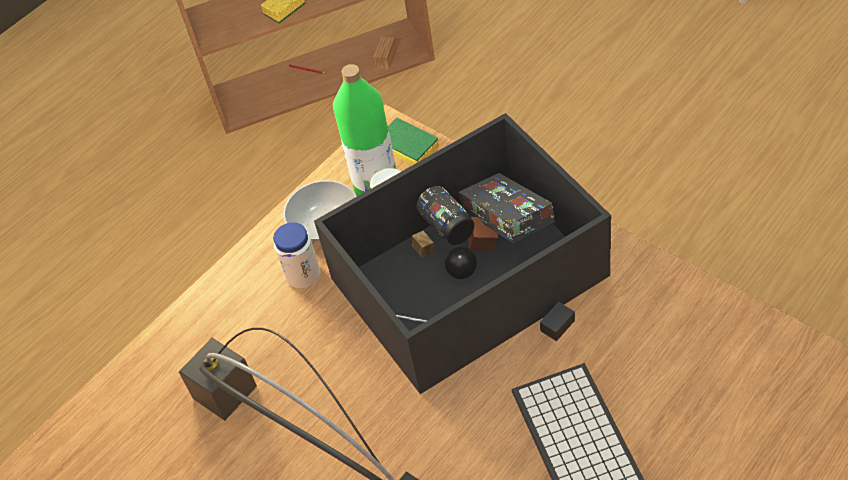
Please report the distance between the lens and the jar at (296, 255). Report lengths in feet. Leave out the unit.
7
Measure the ball at (460, 263) to the jar at (296, 255), straight line. Report lengths in feet. Leave out the unit.
1
I'm wondering how far point (541, 208) is from point (412, 253). Report lengths in feet. Leave out the unit.
1
Is the box at (507, 207) less than 10ft out from the lens? (Y/N)
Y
the depth at the ball at (460, 263)? Report lengths in feet. Leave out the unit.
7
Can you tell how far point (401, 182) is from the camera? Report lengths in feet. Leave out the unit.
7
How much extra distance from the camera does point (450, 123) have compared with point (541, 208)? Report lengths in feet. Leave out the unit.
5
